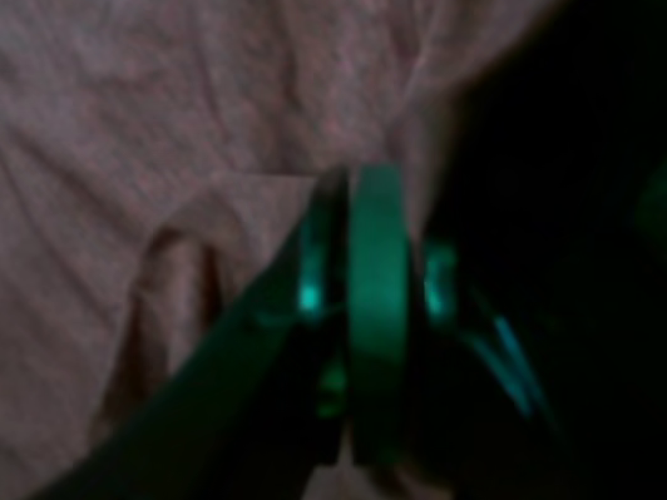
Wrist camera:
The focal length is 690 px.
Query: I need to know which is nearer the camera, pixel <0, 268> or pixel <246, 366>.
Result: Pixel <246, 366>.
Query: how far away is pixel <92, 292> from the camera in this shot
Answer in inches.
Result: 7.4 inches.
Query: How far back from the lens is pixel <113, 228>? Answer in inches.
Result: 7.1 inches.
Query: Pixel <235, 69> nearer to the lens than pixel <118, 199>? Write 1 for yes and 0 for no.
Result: 1
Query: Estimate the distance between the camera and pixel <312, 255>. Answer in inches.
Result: 3.6 inches.
